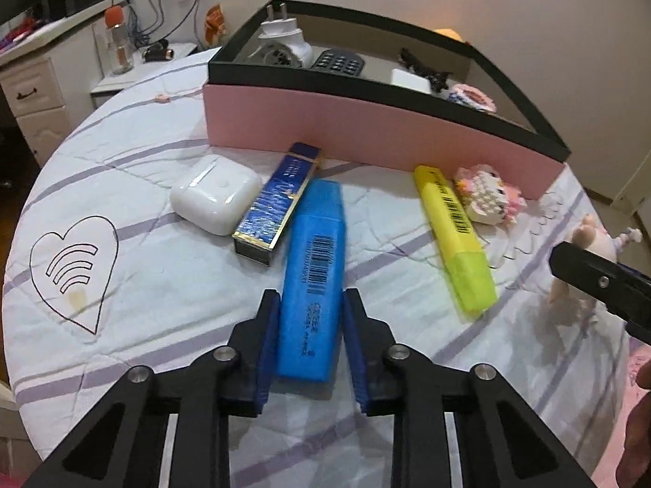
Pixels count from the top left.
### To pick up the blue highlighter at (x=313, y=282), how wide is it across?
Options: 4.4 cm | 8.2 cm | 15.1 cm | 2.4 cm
2.4 cm

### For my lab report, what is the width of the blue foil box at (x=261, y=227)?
1.9 cm

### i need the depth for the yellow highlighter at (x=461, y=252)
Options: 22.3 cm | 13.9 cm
13.9 cm

